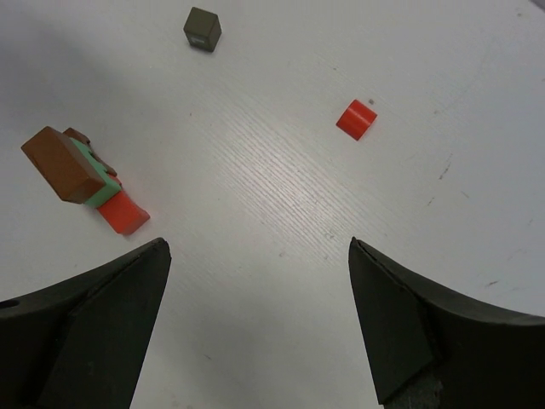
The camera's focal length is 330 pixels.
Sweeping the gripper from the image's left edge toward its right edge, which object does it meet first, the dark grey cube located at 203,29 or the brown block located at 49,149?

The brown block

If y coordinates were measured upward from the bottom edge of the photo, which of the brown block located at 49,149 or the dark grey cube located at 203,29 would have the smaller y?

The brown block

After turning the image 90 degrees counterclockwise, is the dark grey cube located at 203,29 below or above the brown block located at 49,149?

Above

